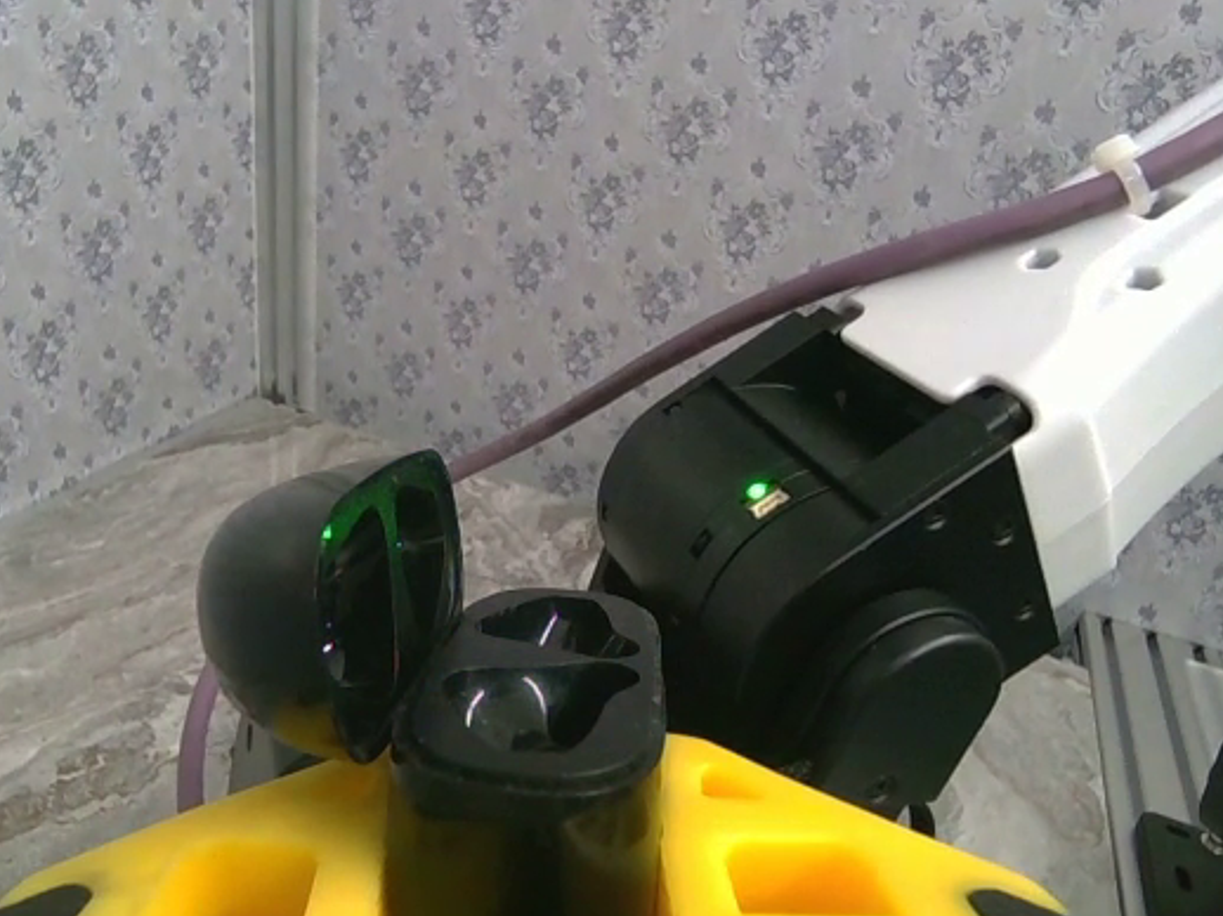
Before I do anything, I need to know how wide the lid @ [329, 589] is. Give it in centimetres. 2.3
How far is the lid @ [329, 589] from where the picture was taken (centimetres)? 6.8
